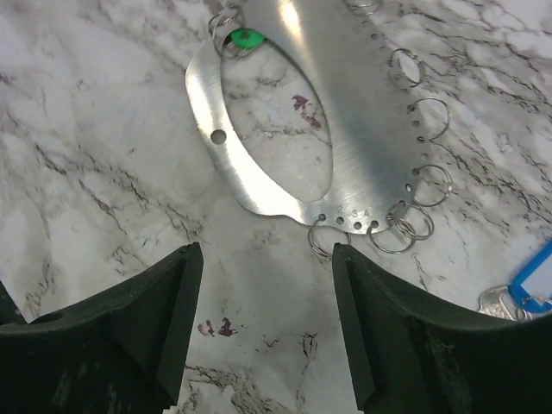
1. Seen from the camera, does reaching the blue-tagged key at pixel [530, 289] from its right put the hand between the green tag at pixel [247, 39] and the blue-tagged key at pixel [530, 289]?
No.
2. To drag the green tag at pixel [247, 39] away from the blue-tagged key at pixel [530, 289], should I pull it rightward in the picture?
No.
